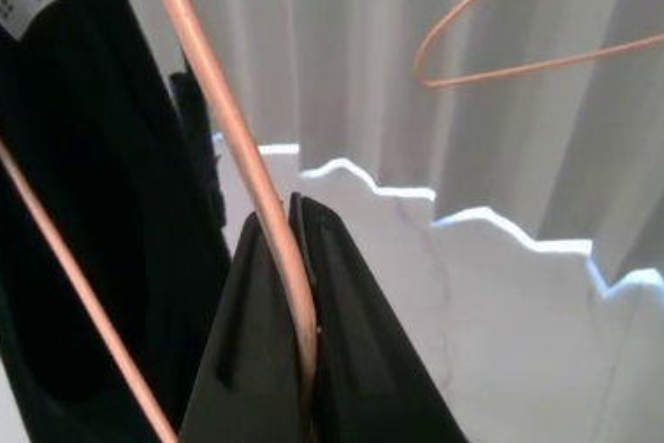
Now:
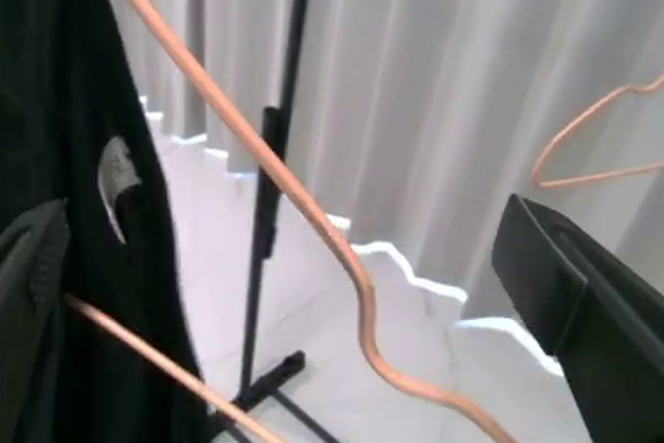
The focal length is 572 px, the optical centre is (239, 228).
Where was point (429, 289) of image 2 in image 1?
[397, 195]
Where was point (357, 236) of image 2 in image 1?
[309, 159]
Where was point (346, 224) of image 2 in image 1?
[295, 148]
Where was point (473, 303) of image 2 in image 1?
[443, 200]
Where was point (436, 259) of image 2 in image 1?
[396, 166]
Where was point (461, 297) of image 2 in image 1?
[429, 196]
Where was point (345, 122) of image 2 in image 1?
[267, 46]
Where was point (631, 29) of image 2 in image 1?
out of view
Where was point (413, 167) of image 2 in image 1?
[350, 77]
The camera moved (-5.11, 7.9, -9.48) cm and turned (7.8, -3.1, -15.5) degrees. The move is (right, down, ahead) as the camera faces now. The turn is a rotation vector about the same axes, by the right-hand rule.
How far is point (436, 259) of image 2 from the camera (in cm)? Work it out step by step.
In image 1: (396, 166)
Lens distortion: small
Corrected for the turn = (396, 166) rotated by (-7.8, 3.1, 15.5) degrees = (430, 292)
Disparity in y = 292 − 259 = 33 px
Pixels from centre = 292 − 228 = 64 px
Depth = (focal length × move down − pixels from centre × move ahead) / disparity = (572 × 7.9 − 64 × (-9.48)) / 33 = (4518.8 − (-606.72)) / 33 = 5125.52 / 33 = 155.3 cm
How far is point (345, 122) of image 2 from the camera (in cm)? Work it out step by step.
In image 1: (267, 46)
Lens distortion: small
Corrected for the turn = (267, 46) rotated by (-7.8, 3.1, 15.5) degrees = (333, 145)
Disparity in y = 145 − 122 = 23 px
Pixels from centre = 145 − 228 = -83 px
Depth = (focal length × move down − pixels from centre × move ahead) / disparity = (572 × 7.9 − (-83) × (-9.48)) / 23 = (4518.8 − 786.84) / 23 = 3731.96 / 23 = 162.3 cm
